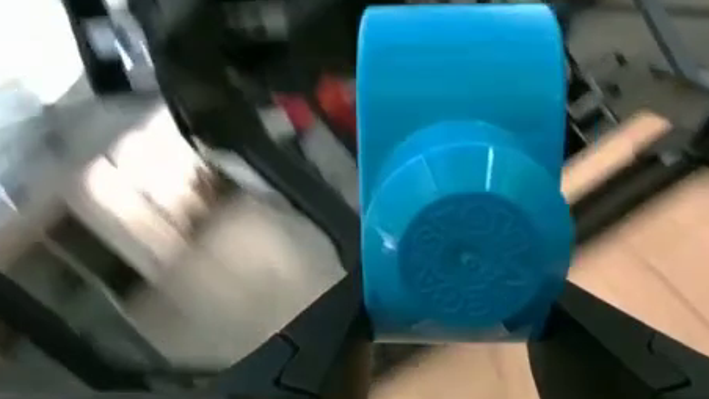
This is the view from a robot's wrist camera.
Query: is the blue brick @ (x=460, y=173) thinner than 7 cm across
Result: Yes
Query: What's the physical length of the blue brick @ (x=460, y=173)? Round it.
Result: The actual length of the blue brick @ (x=460, y=173) is close to 6 cm.
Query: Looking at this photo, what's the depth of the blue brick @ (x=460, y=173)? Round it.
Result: Relative to the camera, the blue brick @ (x=460, y=173) sits at a depth of 7 cm.
